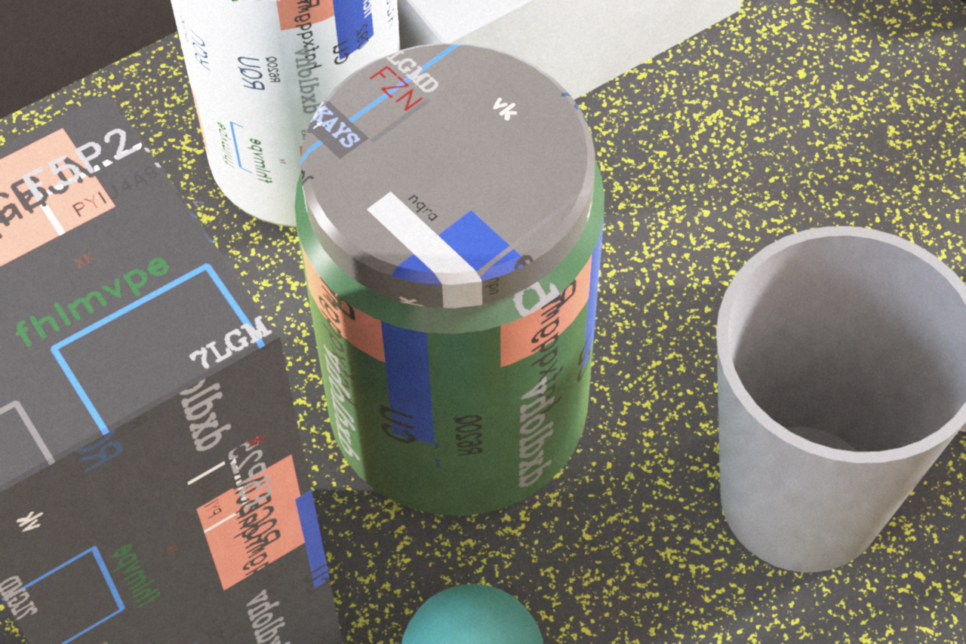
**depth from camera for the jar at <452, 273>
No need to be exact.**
In camera coordinates, the jar at <452, 273> has a depth of 447 millimeters.

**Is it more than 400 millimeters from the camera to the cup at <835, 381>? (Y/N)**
Y

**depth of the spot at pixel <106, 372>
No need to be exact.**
By my estimate, the spot at pixel <106, 372> is 363 millimeters from the camera.

